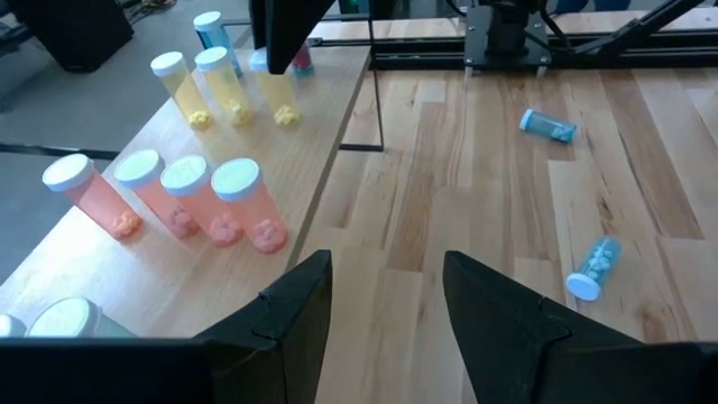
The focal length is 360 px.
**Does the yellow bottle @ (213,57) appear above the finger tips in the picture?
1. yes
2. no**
1. yes

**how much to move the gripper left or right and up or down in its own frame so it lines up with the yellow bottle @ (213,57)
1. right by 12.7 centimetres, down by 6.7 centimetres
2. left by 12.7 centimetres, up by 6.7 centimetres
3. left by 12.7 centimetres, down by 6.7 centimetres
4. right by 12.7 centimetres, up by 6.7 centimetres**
2. left by 12.7 centimetres, up by 6.7 centimetres

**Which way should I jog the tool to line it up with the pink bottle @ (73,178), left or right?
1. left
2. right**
1. left

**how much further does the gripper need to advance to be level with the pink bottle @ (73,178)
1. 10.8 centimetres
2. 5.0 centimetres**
1. 10.8 centimetres

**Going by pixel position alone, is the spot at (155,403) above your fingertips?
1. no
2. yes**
1. no

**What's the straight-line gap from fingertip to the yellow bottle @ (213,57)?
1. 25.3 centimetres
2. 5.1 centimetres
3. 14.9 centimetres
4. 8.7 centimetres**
1. 25.3 centimetres

